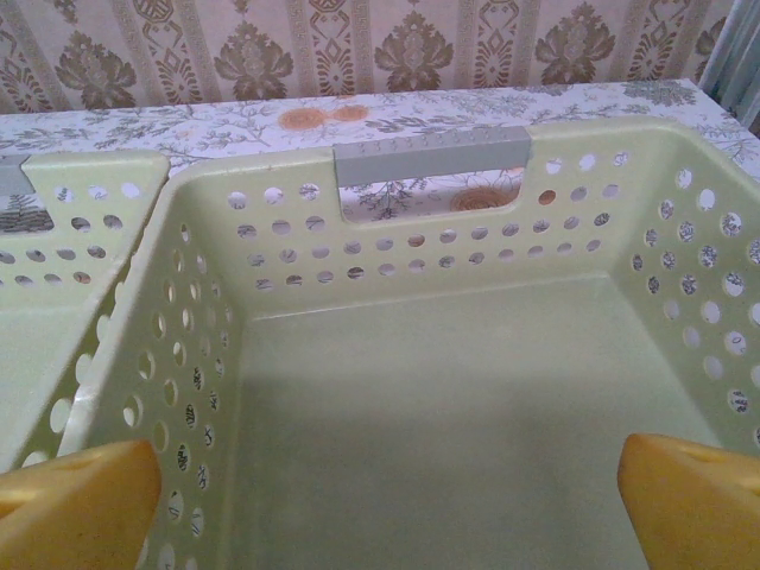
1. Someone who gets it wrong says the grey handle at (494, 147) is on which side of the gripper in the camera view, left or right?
Left.
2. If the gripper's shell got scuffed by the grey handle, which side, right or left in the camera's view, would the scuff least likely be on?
Left.
